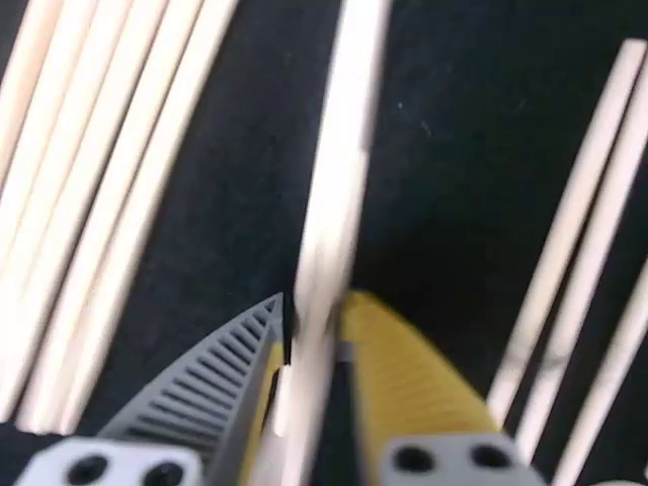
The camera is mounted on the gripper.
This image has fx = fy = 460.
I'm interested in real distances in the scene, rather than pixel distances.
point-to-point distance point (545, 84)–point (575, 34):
1.2 cm
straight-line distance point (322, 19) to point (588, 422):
13.9 cm
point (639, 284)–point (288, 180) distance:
9.9 cm
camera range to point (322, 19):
10.8 cm
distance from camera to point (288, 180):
12.0 cm
